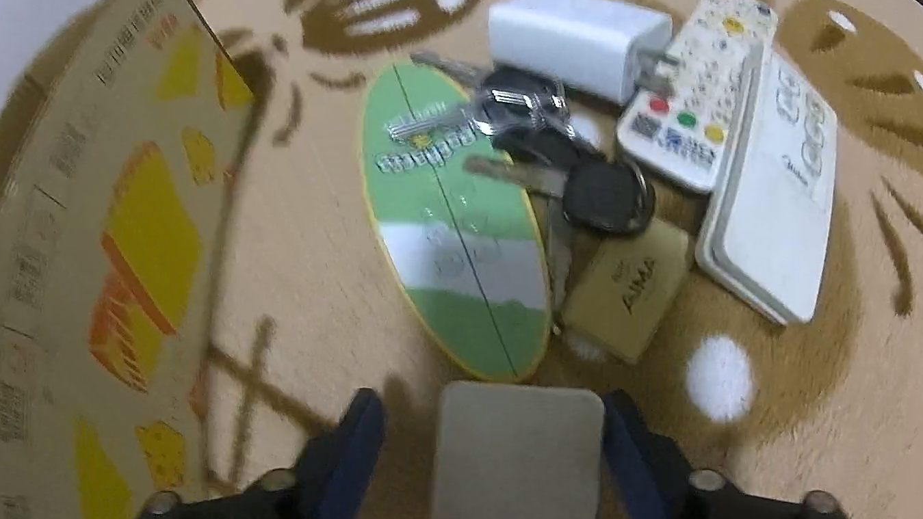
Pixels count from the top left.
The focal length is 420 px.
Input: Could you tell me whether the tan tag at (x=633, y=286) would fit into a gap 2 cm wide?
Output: no
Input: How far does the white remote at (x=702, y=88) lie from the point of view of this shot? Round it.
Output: approximately 14 cm
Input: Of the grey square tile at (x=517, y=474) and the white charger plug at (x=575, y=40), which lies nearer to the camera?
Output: the grey square tile
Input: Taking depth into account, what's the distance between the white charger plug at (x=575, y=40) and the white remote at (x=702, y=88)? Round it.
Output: approximately 5 cm
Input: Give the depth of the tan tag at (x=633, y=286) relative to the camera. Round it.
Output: approximately 13 cm
